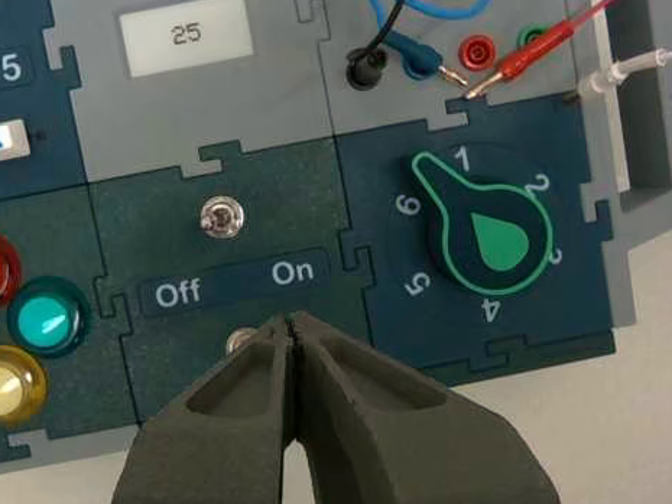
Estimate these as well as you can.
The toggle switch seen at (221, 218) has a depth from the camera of 246 millimeters.
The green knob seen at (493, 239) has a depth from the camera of 245 millimeters.
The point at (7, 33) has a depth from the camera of 226 millimeters.
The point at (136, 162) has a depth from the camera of 240 millimeters.
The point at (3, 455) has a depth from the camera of 244 millimeters.
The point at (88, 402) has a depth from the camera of 247 millimeters.
